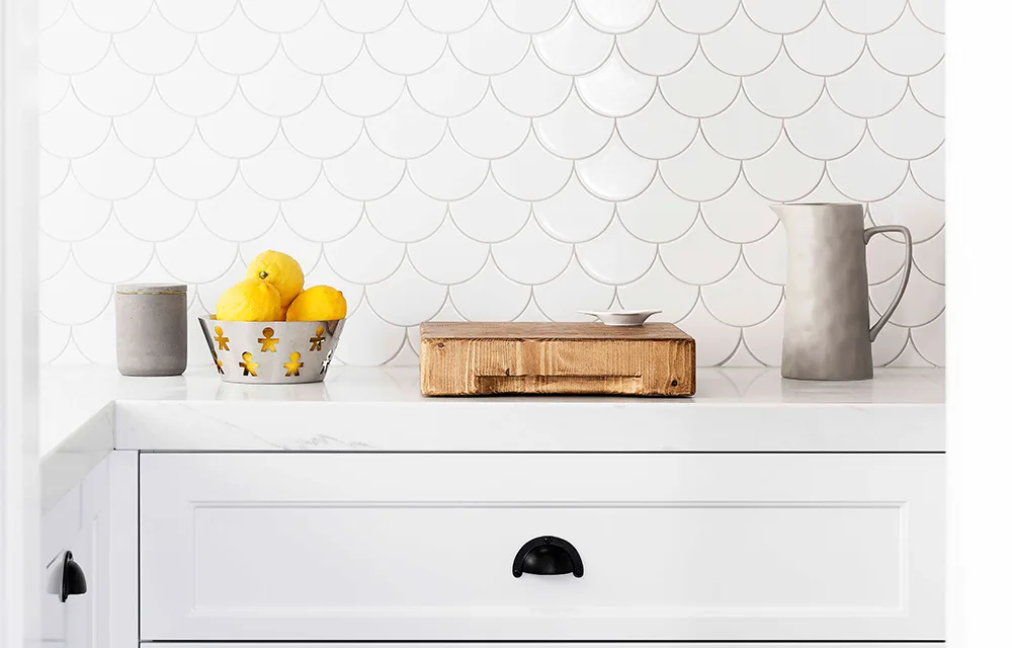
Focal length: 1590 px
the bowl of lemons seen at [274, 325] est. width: 18 centimetres
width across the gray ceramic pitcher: 15 centimetres
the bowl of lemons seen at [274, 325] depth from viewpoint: 199 centimetres
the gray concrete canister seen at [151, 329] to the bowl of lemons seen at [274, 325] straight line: 21 centimetres
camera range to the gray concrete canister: 210 centimetres
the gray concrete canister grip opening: 9 centimetres
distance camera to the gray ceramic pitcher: 209 centimetres
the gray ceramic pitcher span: 23 centimetres
